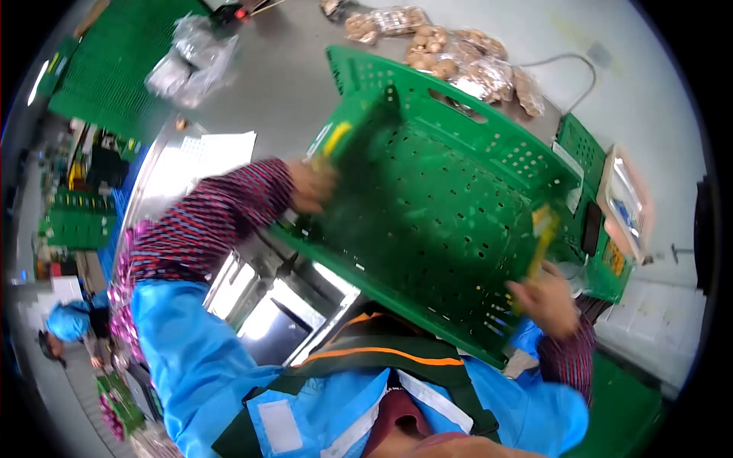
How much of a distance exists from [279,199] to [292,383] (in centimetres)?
25.3

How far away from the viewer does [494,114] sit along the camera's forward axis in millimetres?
332

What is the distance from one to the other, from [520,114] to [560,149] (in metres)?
0.173

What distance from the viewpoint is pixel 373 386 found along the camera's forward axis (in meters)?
0.199

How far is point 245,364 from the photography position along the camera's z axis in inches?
8.63

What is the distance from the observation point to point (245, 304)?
49.5 cm

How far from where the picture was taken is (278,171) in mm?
322

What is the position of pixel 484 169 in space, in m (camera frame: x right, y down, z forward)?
(0.346, -0.175, 0.533)

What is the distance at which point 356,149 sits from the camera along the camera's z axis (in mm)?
581

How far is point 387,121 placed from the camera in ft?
1.862

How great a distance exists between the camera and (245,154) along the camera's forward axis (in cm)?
64.9

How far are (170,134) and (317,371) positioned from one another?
3.838ft

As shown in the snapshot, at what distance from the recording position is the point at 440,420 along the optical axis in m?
0.147

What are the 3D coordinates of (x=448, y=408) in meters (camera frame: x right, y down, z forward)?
(0.084, 0.154, 0.154)

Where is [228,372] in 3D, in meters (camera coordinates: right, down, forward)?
(-0.116, 0.128, 0.170)

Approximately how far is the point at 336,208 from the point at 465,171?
34.5 cm
